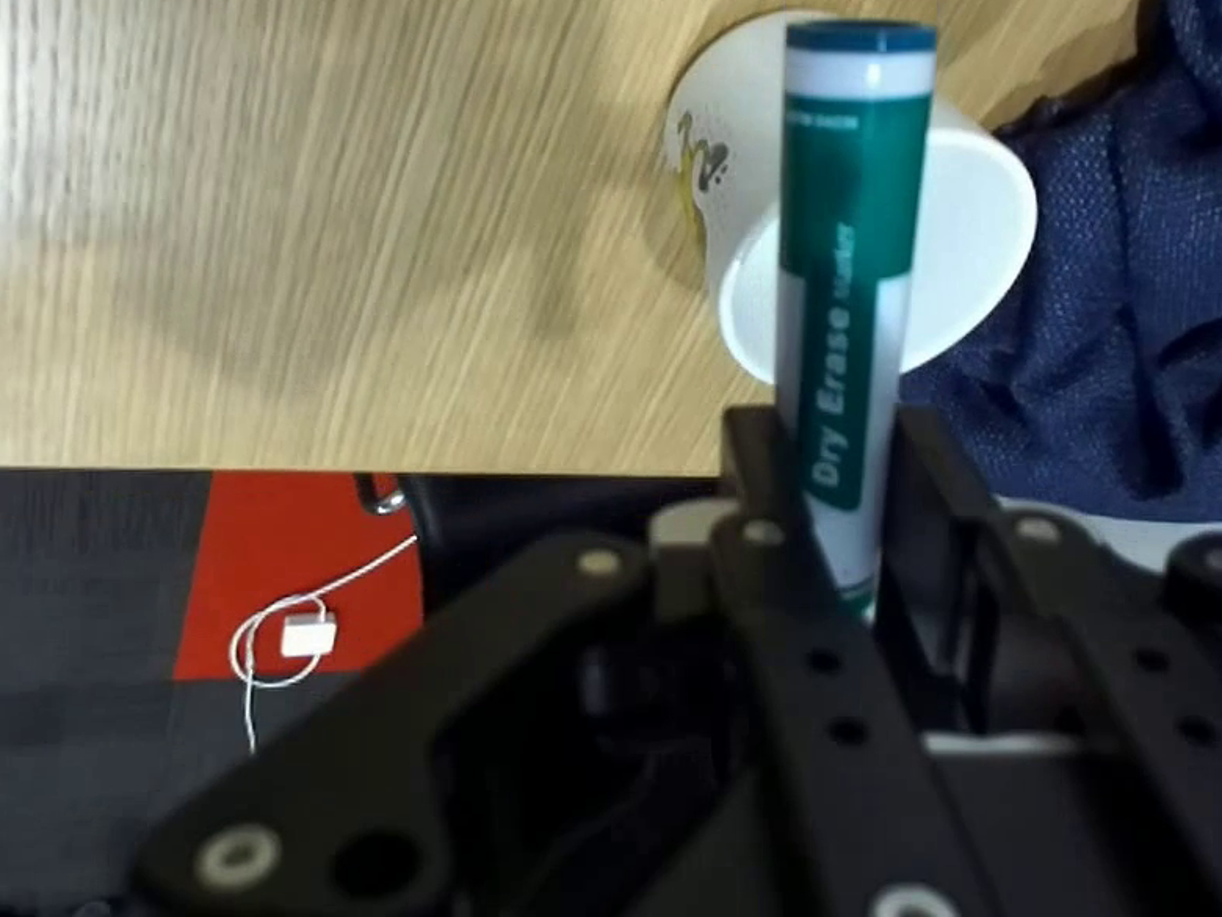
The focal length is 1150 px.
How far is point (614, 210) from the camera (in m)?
0.38
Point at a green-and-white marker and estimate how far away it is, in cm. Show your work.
Location: (848, 292)
Opposite edges: (780, 313), (908, 323)
Apparent size = sqrt((908 - 780)**2 + (323 - 313)**2) = 128 px
Real size ~ 1.6 cm
Distance from the camera = focal length * real size / apparent size = 1150 * 1.6 / 128 = 14.4 cm
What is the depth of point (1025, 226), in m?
0.32
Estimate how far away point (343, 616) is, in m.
1.65
